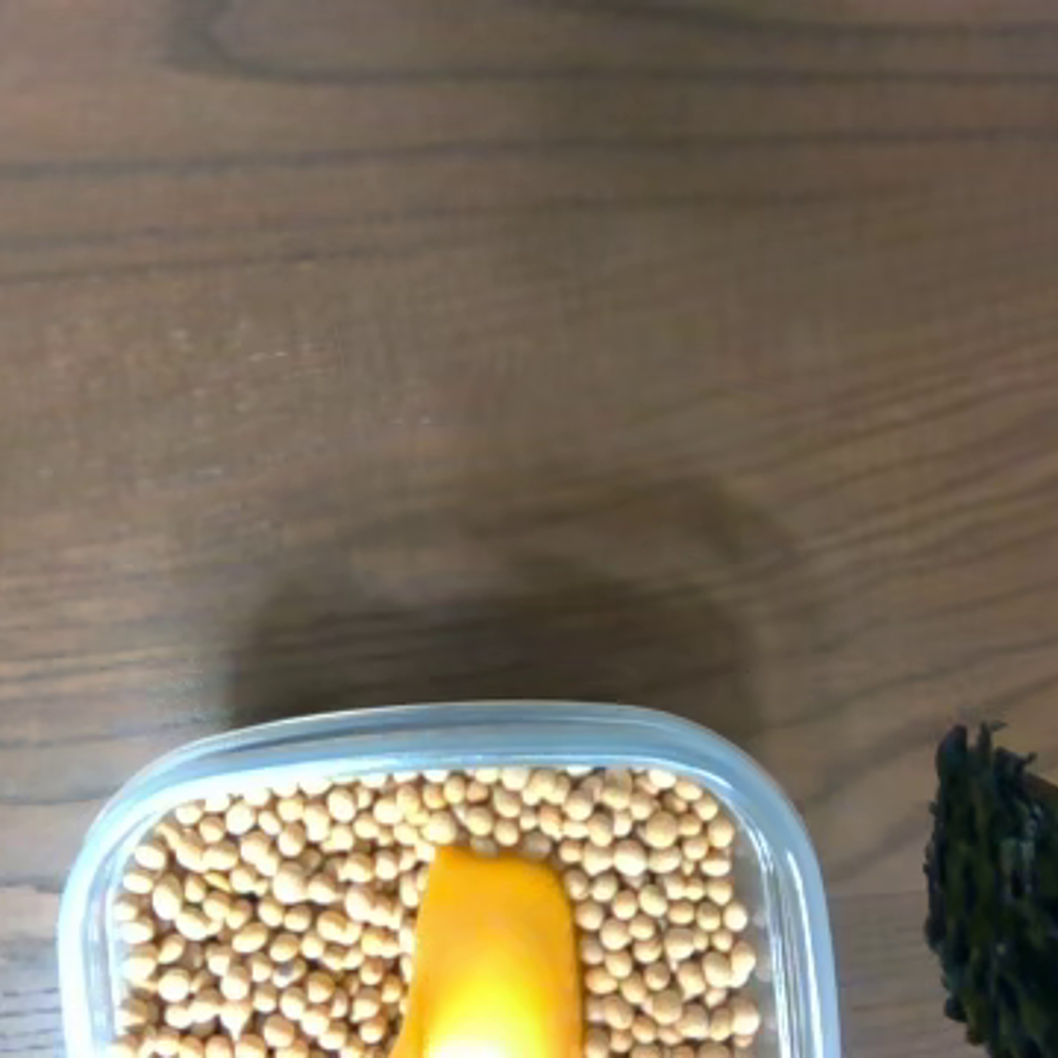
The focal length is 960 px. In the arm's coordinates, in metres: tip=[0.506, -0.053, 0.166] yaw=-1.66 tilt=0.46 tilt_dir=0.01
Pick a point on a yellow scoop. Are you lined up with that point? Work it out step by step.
Yellow scoop: pixel (498, 965)
Where the gripper would land: (446, 703)
Gap right in the picture ~ 0.011 m
Gap up in the picture ~ -0.051 m
Picture right, in the arm's axes = (cos(yaw), sin(yaw)) = (cos(-1.66), sin(-1.66)) = (-0.089, -0.996)
Picture up, in the arm's axes = (-sin(yaw), cos(yaw)) = (0.996, -0.089)
Move = gap right * picture right + gap up * picture up = 0.011 * (-0.089, -0.996) + (-0.051) * (0.996, -0.089) = (-0.052, -0.006) m
Target = tip + move = (0.506, -0.053) + (-0.052, -0.006) = (0.454, -0.059) m
Distance to move = sqrt((-0.052)**2 + (-0.006)**2) = 0.052 m
Lined up (within 0.02 m)? 0.052 >= 0.02, so no
